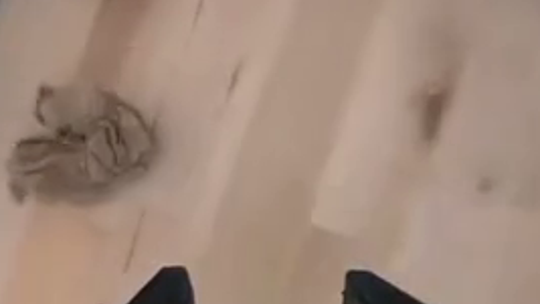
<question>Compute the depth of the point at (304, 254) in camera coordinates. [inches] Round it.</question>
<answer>12 inches</answer>
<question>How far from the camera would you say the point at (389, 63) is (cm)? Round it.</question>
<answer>32 centimeters</answer>
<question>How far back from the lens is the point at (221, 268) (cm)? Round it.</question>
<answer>32 centimeters</answer>
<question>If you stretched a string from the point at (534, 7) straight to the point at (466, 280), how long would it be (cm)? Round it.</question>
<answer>13 centimeters</answer>
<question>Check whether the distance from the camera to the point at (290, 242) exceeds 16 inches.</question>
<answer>no</answer>
